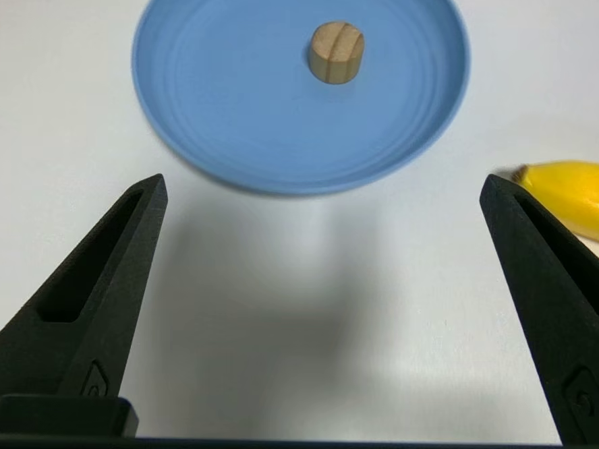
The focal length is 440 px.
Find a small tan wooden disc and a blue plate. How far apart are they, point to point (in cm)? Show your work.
Small tan wooden disc: at (336, 53), depth ~ 25.8 cm
Blue plate: at (288, 134), depth ~ 26.4 cm
Gap across the image ~ 5.5 cm
Depth gap = 26.4 - 25.8 = 0.6 cm
Distance = sqrt(gap across the image**2 + depth gap**2) = sqrt(5.5**2 + 0.6**2) = 5.5 cm
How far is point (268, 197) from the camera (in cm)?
25.2
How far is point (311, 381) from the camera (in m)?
0.210
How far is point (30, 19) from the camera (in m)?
0.316
